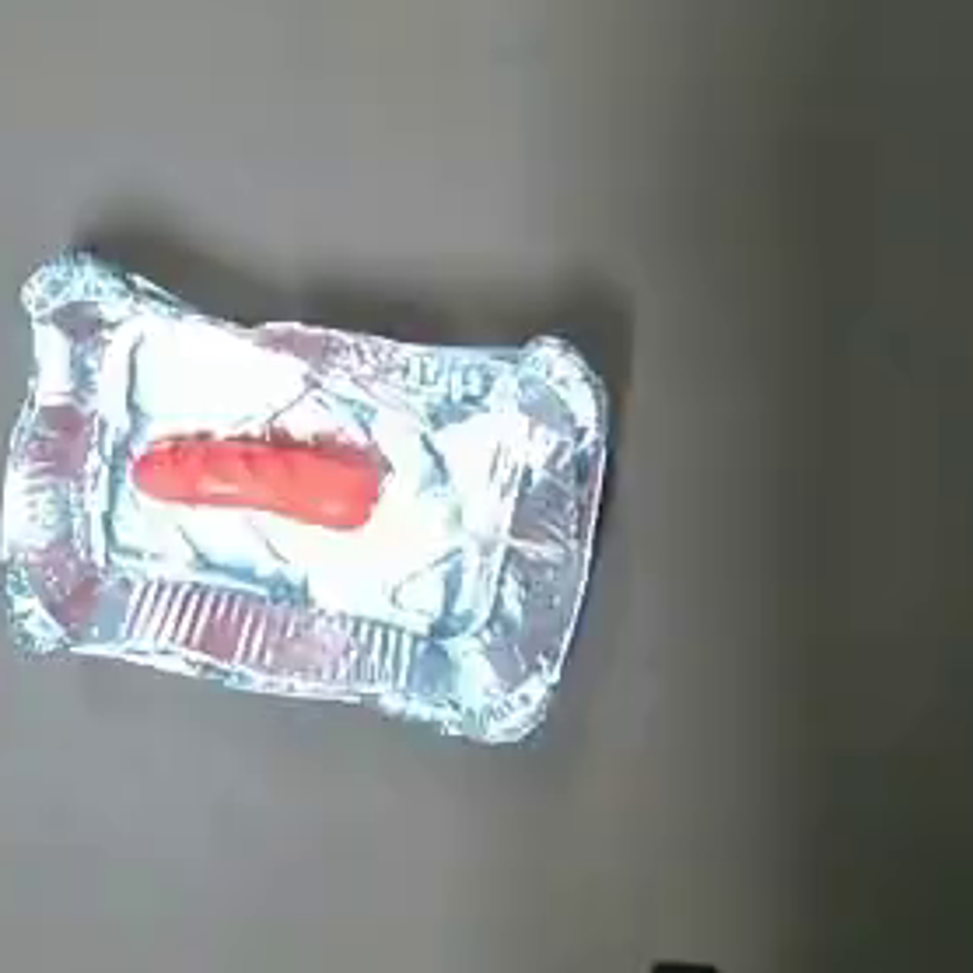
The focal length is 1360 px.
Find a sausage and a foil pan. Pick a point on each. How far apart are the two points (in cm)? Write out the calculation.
Sausage: at (260, 481), depth ≈ 52.8 cm
Foil pan: at (64, 547), depth ≈ 52.7 cm
Offset across the image ≈ 8.0 cm
Depth offset = 52.8 - 52.7 = 0.1 cm
Straight-line distance = √(offset across the image² + depth offset²) = √(8.0² + 0.1²) = 8.0 cm
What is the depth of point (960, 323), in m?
0.522
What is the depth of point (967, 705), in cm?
55.7
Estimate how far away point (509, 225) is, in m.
0.525
